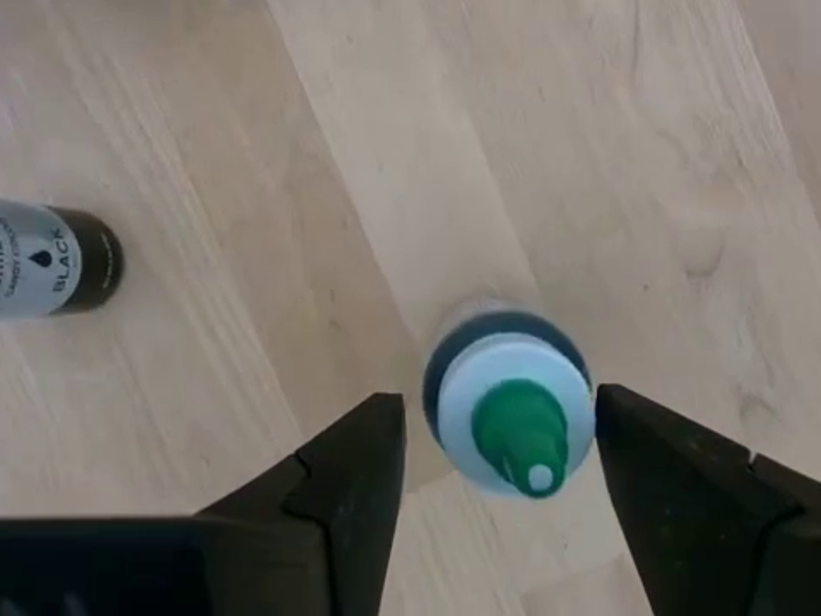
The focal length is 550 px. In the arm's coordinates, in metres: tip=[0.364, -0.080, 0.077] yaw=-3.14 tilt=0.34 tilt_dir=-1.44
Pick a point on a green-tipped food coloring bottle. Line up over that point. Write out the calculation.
Green-tipped food coloring bottle: pixel (513, 411)
Where the gripper would land: (504, 403)
Gap right in the picture ≈ 0.001 m
Gap up in the picture ≈ 0.004 m
Picture right, in the arm's axes = (cos(yaw), sin(yaw)) = (cos(-3.14), sin(-3.14)) = (-1.000, -0.002)
Picture up, in the arm's axes = (-sin(yaw), cos(yaw)) = (0.002, -1.000)
Move = gap right × picture right + gap up × picture up = 0.001 × (-1.000, -0.002) + 0.004 × (0.002, -1.000) = (-0.001, -0.004) m
Target = tip + move = (0.364, -0.080) + (-0.001, -0.004) = (0.363, -0.084) m
Length of the move = √((-0.001)² + (-0.004)²) = 0.004 m
Lined up before the move (within 0.02 m)? 0.004 < 0.02, so yes
